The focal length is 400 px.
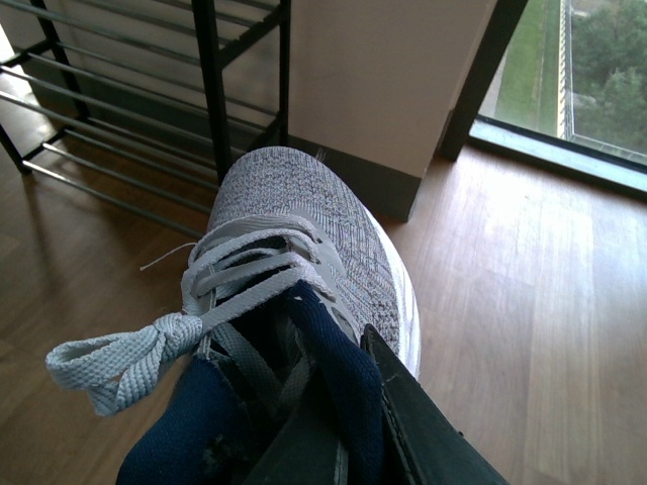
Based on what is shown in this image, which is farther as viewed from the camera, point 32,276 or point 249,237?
point 32,276

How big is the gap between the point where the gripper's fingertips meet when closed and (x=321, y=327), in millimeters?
25

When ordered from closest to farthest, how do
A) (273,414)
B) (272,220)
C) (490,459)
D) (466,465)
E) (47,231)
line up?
(466,465) < (273,414) < (272,220) < (490,459) < (47,231)

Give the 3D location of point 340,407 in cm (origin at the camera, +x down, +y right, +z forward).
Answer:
(2.7, 0.3, 6.7)

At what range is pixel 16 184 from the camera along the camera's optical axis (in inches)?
33.87

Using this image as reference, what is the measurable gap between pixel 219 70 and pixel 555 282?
726 millimetres

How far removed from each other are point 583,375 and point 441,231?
360 mm

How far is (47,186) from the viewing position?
0.86 m

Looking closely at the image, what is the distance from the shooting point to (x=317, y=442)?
0.06 m

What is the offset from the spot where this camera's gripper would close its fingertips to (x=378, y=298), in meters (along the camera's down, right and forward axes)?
(-0.004, 0.012, 0.045)

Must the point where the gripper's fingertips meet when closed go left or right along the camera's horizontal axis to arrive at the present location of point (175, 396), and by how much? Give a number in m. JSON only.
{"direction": "left", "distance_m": 0.043}

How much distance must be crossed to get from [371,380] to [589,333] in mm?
830

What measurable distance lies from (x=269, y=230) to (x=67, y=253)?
2.591 feet

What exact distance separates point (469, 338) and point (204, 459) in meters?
0.67

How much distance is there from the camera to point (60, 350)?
84mm

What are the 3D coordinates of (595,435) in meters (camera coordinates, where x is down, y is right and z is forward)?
(0.294, 0.423, 0.620)

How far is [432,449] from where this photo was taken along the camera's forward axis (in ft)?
0.20

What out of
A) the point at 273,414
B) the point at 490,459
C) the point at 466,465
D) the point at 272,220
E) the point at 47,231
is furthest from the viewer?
the point at 47,231

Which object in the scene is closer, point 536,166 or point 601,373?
point 601,373

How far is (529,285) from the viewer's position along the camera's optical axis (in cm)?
78.5

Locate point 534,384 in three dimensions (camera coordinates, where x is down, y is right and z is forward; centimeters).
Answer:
(22.5, 34.5, 65.6)

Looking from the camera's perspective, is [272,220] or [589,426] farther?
[589,426]

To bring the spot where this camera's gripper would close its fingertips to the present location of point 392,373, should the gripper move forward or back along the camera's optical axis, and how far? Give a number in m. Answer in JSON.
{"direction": "back", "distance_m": 0.023}

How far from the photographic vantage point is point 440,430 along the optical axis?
64 millimetres

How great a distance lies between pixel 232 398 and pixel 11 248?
87.7 cm

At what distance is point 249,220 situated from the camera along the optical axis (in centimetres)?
13.5

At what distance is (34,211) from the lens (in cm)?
81.8
